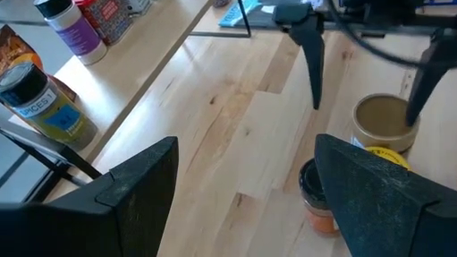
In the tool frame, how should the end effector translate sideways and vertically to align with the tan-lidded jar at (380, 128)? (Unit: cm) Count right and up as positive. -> 14.7, -6.7
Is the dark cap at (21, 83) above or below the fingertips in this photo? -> above
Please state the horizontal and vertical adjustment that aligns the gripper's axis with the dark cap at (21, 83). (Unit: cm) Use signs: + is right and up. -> -19.0, -2.2
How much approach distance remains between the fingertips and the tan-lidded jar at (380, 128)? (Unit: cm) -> 15.5
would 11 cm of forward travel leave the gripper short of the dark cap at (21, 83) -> yep
